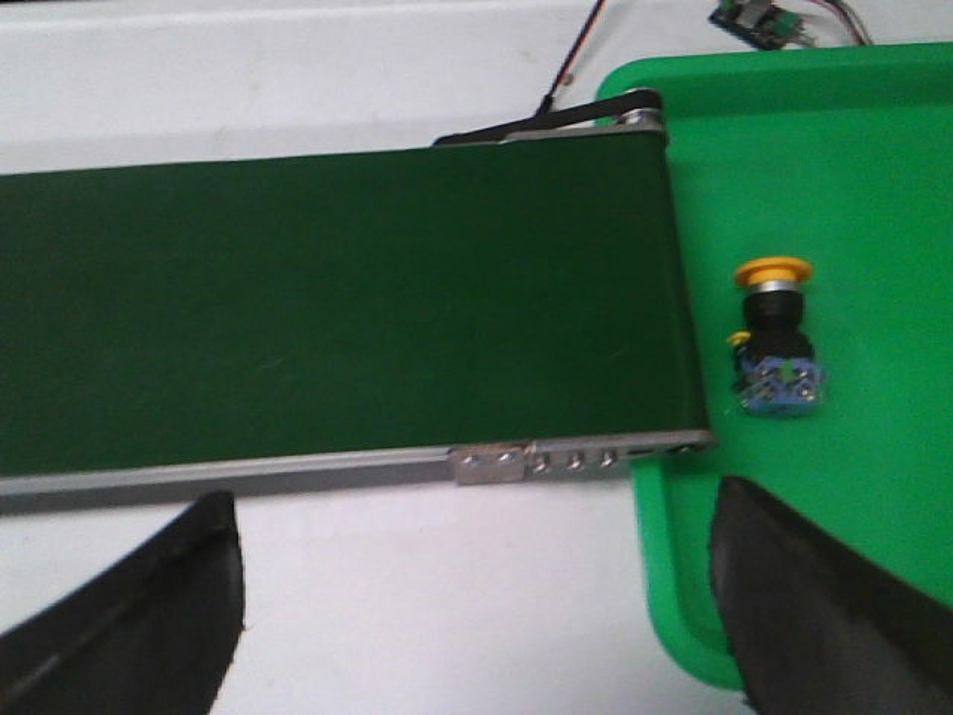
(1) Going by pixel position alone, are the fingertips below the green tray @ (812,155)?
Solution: Yes.
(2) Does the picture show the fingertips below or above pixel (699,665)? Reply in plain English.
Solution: In the picture, the fingertips are above pixel (699,665).
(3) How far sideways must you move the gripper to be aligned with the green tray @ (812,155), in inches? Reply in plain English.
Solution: Taken left-right from the claw, the green tray @ (812,155) is located 7.6 inches right.
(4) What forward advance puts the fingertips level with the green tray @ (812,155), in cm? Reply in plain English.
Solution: The fingertips would draw even with the green tray @ (812,155) after a forward move of 34.6 centimeters.
